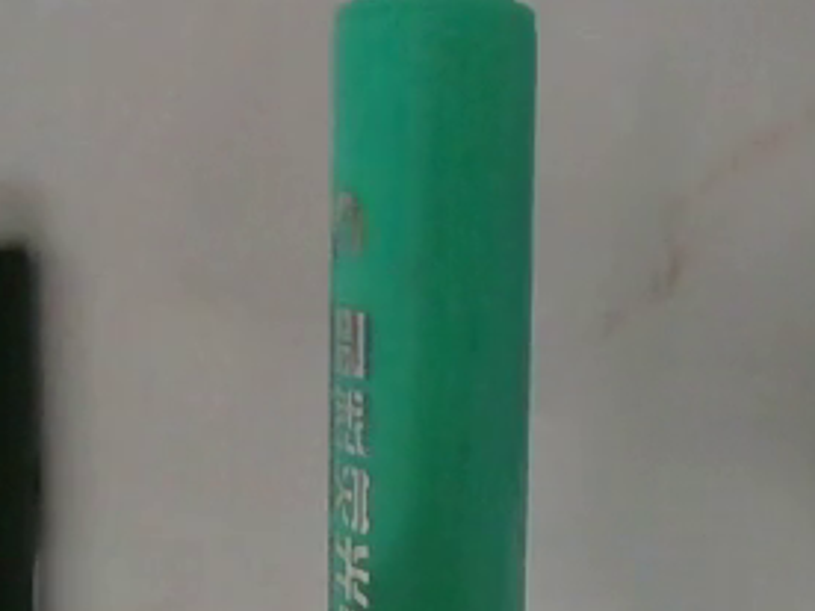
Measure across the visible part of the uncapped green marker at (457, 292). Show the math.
Actual size ≈ 1.4 cm
Opposite edges: (331, 291), (529, 294)
Size in pixels = √((529 − 331)² + (294 − 291)²) = 198 px
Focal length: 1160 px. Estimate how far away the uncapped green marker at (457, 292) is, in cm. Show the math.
Depth = focal length × actual size ÷ size in pixels = 1160 × 1.4 ÷ 198 = 8.2 cm
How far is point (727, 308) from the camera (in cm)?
14.0
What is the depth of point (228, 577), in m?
0.16
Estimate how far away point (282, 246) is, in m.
0.16
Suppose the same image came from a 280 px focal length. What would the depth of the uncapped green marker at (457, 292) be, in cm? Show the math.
Depth = focal length × actual size ÷ size in pixels = 280 × 1.4 ÷ 198 = 2.0 cm
